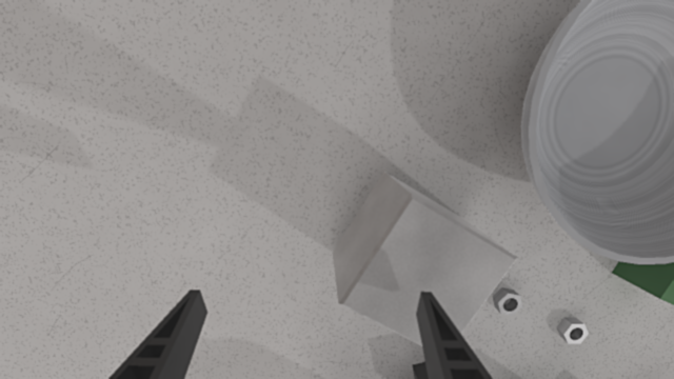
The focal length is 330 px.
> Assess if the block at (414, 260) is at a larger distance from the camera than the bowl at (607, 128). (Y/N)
N.
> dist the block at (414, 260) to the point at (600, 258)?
Around 13.7 cm.
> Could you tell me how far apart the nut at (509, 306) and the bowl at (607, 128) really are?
Around 10.7 cm.
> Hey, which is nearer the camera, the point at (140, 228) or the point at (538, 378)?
The point at (140, 228).
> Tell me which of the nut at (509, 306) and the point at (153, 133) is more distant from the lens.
The nut at (509, 306).
